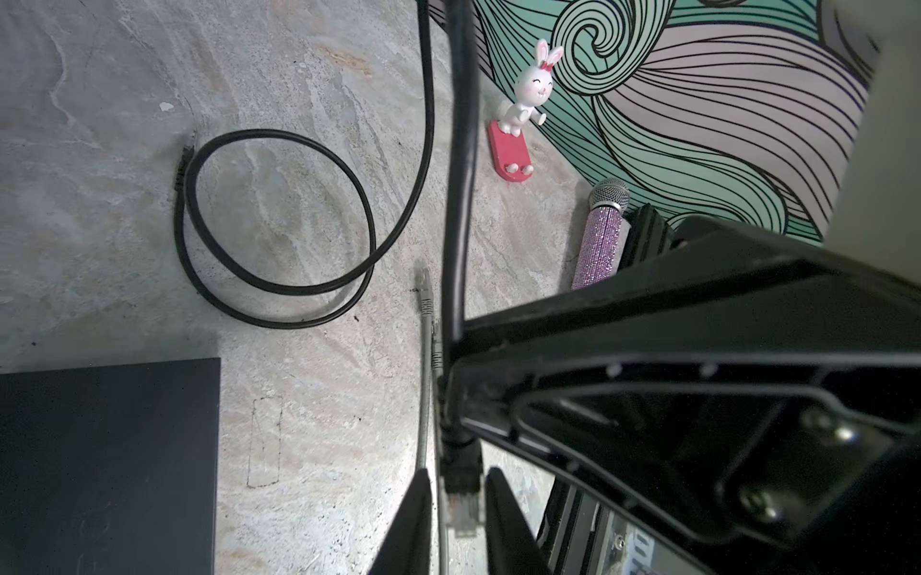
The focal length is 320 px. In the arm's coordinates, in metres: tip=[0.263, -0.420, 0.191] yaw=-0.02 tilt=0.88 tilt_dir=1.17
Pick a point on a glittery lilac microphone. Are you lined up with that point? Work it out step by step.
Glittery lilac microphone: at (600, 239)
Spot straight below the gripper: (450, 482)
Gap right in the picture ≈ 0.265 m
Gap up in the picture ≈ 0.201 m
Picture right, in the arm's axes = (cos(yaw), sin(yaw)) = (cos(-0.02), sin(-0.02)) = (1.000, -0.020)
Picture up, in the arm's axes = (-sin(yaw), cos(yaw)) = (0.020, 1.000)
Move = gap right × picture right + gap up × picture up = 0.265 × (1.000, -0.020) + 0.201 × (0.020, 1.000) = (0.269, 0.196) m
New position = tip + move = (0.263, -0.420) + (0.269, 0.196) = (0.532, -0.224) m
Length of the move = √(0.269² + 0.196²) = 0.333 m
Lined up (within 0.02 m)? 0.333 ≥ 0.02, so no
